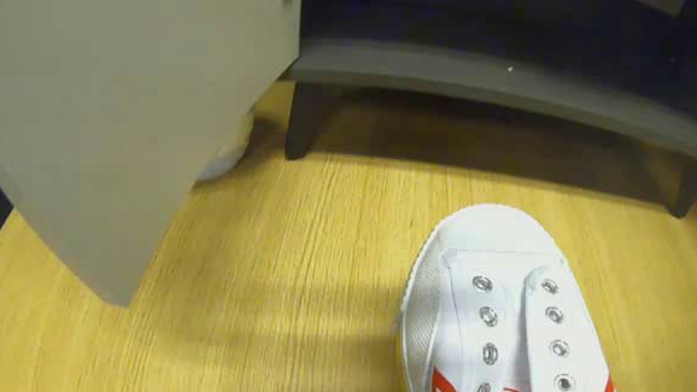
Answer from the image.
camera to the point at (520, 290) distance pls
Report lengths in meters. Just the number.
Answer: 0.150
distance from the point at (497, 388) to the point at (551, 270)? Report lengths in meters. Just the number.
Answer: 0.071
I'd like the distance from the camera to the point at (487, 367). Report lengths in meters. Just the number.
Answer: 0.123
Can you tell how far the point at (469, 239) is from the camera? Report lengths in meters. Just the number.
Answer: 0.177
